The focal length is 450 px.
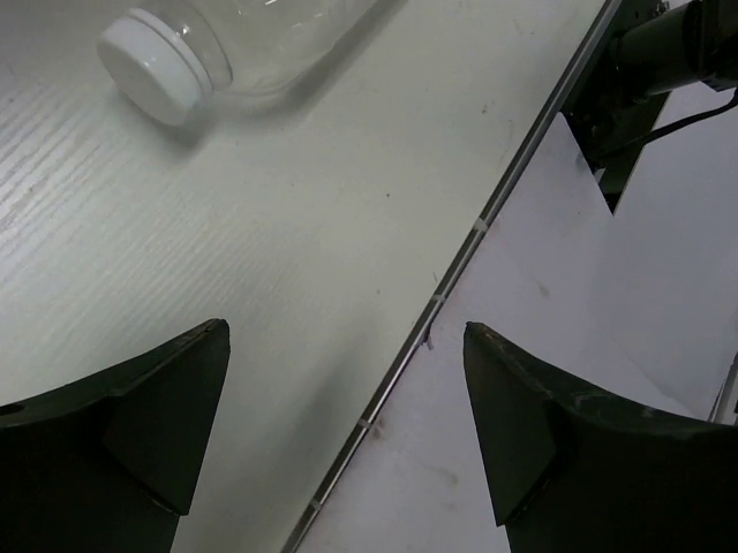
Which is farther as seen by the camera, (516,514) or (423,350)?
(423,350)

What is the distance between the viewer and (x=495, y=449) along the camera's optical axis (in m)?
0.113

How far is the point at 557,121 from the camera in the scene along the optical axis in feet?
1.200

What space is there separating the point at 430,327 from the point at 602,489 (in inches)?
9.34

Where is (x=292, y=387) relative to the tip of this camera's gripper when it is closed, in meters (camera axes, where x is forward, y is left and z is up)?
(0.101, 0.032, -0.042)

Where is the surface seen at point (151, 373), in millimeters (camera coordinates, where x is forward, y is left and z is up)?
(97, 45, -20)

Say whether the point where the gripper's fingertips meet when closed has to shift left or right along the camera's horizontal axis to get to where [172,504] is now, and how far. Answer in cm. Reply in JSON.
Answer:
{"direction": "left", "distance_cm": 3.9}

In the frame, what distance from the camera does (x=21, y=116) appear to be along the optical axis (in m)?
0.185

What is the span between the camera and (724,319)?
1.850ft

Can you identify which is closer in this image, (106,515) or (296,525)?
(106,515)

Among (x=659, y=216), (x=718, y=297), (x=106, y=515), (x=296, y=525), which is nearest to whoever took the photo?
(x=106, y=515)

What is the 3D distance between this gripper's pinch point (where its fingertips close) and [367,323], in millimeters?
127

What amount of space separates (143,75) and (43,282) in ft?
0.322

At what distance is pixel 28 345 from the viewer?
0.187 metres

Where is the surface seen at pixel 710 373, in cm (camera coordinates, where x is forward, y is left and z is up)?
(54.7, -42.9, -11.4)

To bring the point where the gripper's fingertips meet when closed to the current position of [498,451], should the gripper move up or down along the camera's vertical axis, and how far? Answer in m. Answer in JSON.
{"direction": "down", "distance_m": 0.025}

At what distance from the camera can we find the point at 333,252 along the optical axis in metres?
0.263

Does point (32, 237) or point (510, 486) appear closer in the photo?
point (510, 486)

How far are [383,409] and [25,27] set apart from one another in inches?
10.13

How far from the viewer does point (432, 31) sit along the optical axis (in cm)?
29.9

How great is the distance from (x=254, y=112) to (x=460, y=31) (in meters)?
0.169

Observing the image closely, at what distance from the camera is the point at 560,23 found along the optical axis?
371 millimetres

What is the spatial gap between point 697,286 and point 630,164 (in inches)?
7.76

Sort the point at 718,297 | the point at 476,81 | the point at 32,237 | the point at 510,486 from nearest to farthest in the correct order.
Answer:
the point at 510,486, the point at 32,237, the point at 476,81, the point at 718,297

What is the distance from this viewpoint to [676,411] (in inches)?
19.64

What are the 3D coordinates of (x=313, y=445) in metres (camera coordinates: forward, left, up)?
(0.258, 0.027, -0.094)
